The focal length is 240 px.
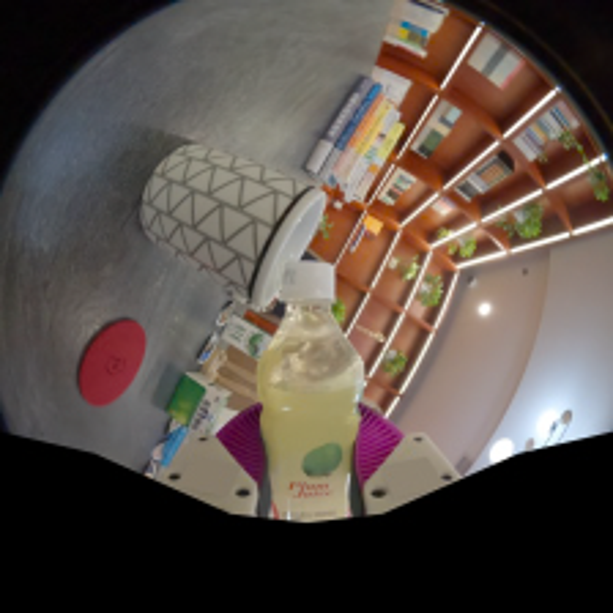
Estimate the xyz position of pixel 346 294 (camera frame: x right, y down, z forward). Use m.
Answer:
(0.400, -0.116, 2.495)

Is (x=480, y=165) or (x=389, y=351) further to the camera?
(x=389, y=351)

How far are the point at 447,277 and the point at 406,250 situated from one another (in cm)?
62.5

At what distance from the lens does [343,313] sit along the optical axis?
7.500 feet

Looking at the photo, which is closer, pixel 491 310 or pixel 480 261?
pixel 491 310

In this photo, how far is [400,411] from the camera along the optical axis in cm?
234.3

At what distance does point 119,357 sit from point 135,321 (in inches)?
1.34

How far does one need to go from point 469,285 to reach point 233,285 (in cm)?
292.4

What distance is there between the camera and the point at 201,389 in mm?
328

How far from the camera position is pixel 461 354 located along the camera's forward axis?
198.3 cm

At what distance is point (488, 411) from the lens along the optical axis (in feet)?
4.194

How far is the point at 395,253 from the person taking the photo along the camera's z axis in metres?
2.526

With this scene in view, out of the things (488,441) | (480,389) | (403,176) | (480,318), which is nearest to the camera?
(488,441)

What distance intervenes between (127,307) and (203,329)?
198mm

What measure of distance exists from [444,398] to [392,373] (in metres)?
0.703

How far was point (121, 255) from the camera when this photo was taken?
0.371 feet

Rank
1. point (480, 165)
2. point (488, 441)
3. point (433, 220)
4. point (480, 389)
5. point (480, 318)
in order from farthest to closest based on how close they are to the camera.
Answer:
point (433, 220)
point (480, 318)
point (480, 389)
point (488, 441)
point (480, 165)

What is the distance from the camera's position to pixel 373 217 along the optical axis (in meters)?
2.423

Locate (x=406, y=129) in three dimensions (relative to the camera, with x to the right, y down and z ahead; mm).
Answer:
(740, -1318, 1310)

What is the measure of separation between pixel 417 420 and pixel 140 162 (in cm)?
263.6

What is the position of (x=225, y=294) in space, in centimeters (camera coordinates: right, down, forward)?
(-12.6, -1.7, 35.1)

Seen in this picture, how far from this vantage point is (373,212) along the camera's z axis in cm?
236.6

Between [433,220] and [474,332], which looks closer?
[474,332]
